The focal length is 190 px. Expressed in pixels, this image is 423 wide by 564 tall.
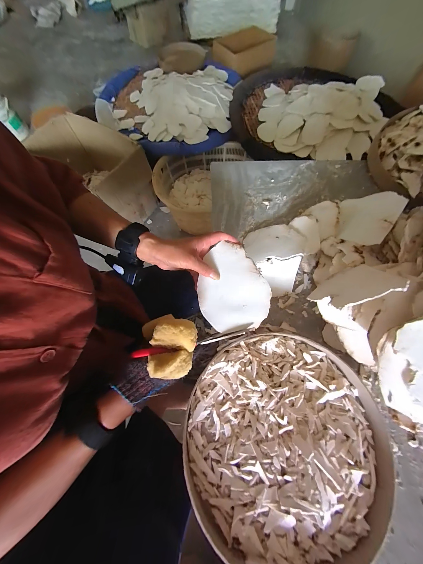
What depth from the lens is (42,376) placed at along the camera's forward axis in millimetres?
186

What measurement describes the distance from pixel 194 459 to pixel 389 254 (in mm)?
485

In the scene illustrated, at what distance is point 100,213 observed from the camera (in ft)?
0.98

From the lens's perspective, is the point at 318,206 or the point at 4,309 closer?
the point at 4,309

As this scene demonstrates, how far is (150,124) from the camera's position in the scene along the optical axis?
99.4cm

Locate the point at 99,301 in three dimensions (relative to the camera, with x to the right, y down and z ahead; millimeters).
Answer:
(-196, 34, 331)

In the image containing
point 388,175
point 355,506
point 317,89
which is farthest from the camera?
point 317,89

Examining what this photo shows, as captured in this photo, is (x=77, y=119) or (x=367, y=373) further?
(x=77, y=119)

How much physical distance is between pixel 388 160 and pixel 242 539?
0.82 m

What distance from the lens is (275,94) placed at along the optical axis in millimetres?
1088

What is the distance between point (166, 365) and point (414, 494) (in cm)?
43.1

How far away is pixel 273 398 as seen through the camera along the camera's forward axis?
1.028 feet

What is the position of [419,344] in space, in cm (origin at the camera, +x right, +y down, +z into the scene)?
(23.9, 7.2, 21.7)

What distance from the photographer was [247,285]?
12.89 inches

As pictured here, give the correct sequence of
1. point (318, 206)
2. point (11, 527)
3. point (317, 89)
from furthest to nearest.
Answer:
point (317, 89) > point (318, 206) > point (11, 527)

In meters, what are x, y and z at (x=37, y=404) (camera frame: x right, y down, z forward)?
(-0.164, 0.116, 0.179)

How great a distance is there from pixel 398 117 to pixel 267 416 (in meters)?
0.82

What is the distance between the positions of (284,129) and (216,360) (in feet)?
3.64

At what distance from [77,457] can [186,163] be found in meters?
1.23

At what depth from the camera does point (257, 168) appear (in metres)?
0.53

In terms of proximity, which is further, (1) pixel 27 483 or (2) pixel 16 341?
(1) pixel 27 483

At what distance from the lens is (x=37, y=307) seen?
17.6 centimetres

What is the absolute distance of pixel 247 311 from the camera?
316 millimetres
